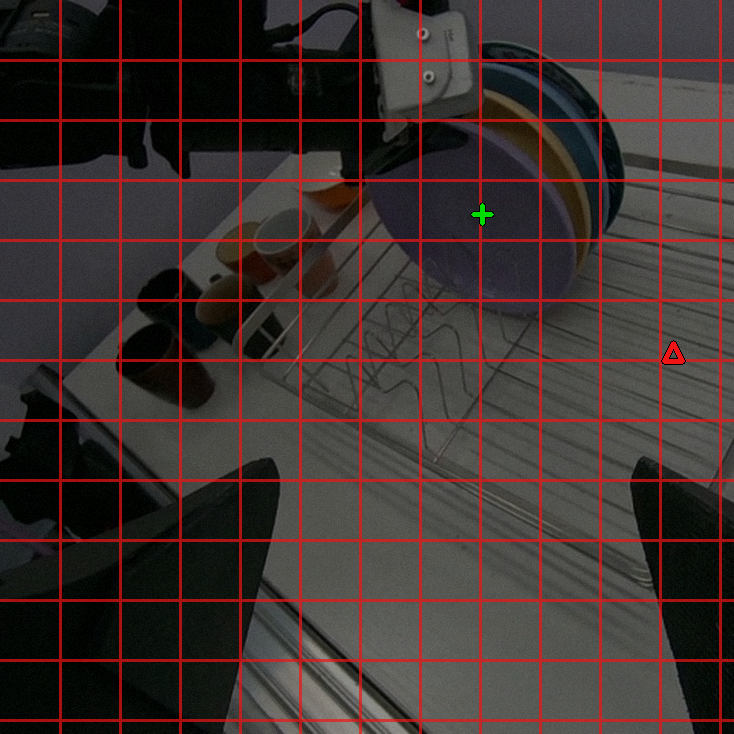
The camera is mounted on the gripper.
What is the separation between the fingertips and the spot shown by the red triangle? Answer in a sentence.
The fingertips are 398 mm from the spot shown by the red triangle.
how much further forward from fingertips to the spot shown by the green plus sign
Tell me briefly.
The spot shown by the green plus sign: 346 mm.
